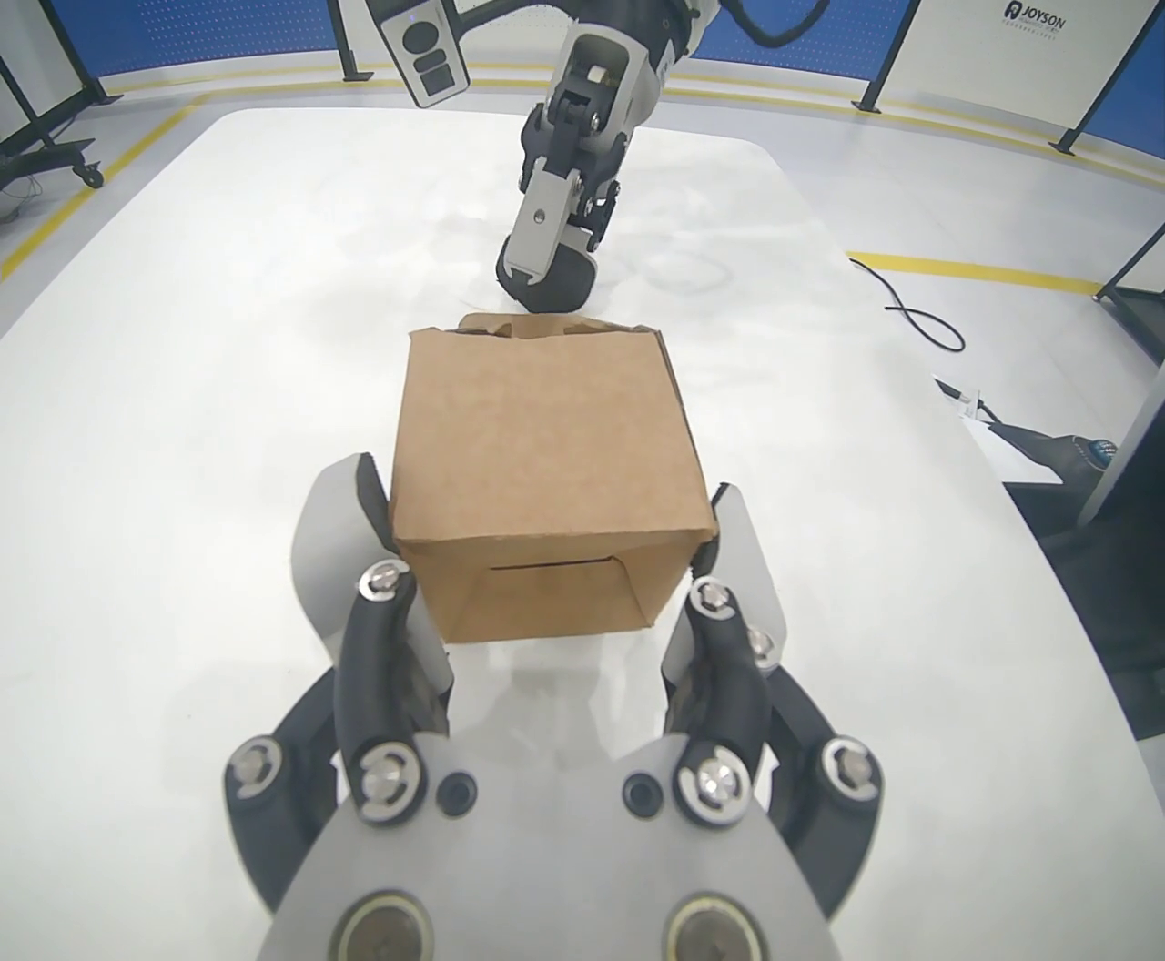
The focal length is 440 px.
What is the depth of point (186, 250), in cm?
28.9
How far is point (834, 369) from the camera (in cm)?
27.0
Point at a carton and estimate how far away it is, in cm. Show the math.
Pixel: (546, 456)
Edges: (391, 484), (699, 461)
Apparent size = √((699 - 391)² + (484 - 461)²) = 309 px
Real size ≈ 7.9 cm
Depth = focal length · real size / apparent size = 440 · 7.9 / 309 = 11.2 cm
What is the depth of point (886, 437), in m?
0.24
